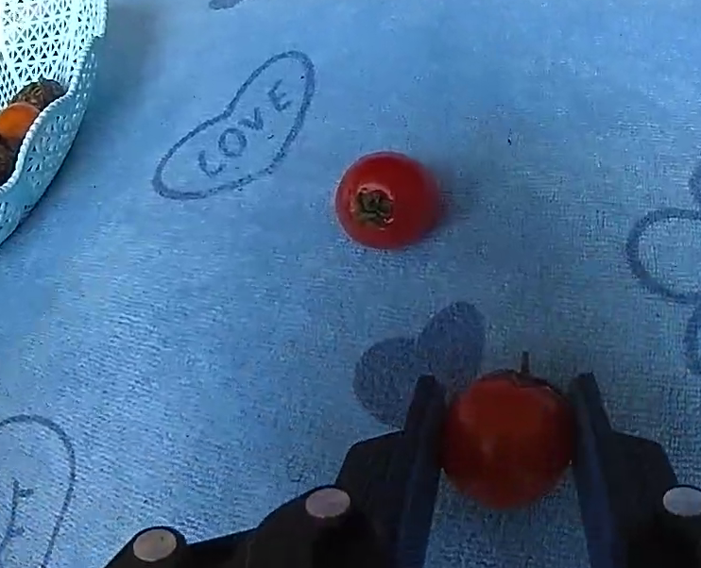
please estimate depth for the spot at pixel (201, 554)
(in cm) Return JSON.

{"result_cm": 7.8}

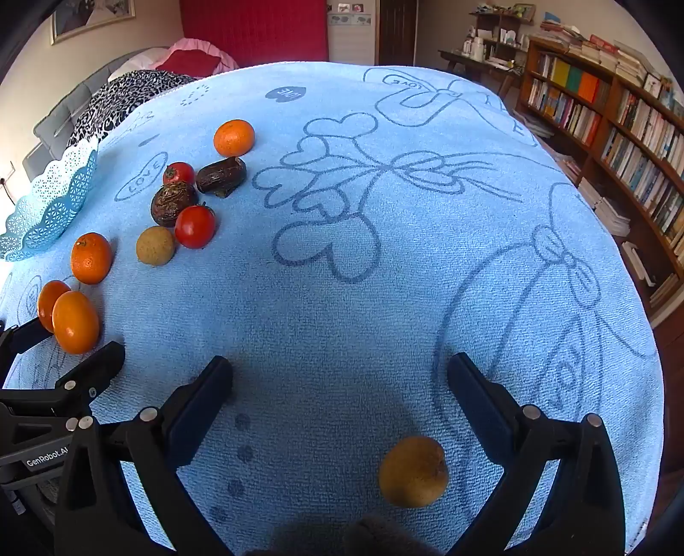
please estimate depth for the spot at pixel (171, 300)
(in cm) Return JSON.

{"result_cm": 12.9}

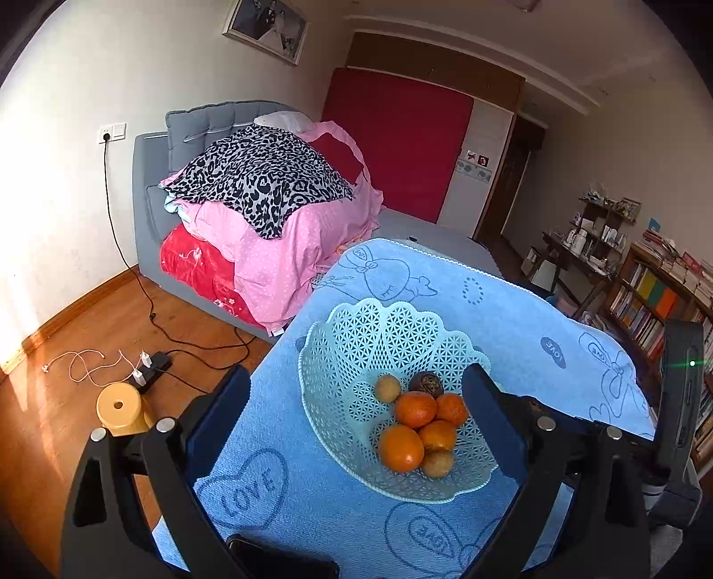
please estimate depth for the spot at pixel (297, 156)
(in cm) Return JSON.

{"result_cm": 125.9}

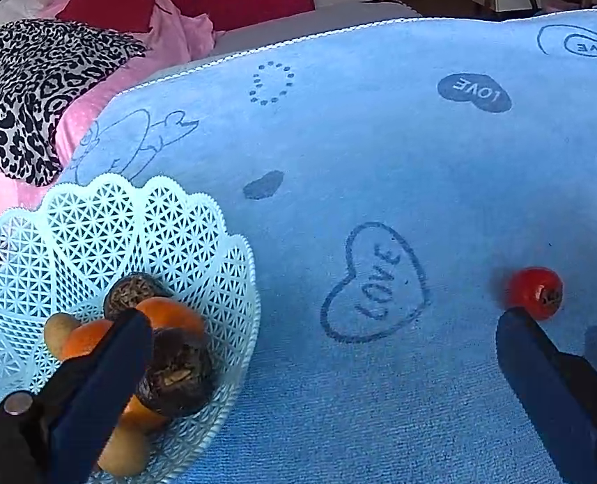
please estimate depth for the spot at pixel (80, 106)
(in cm) Return JSON.

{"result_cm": 94.7}

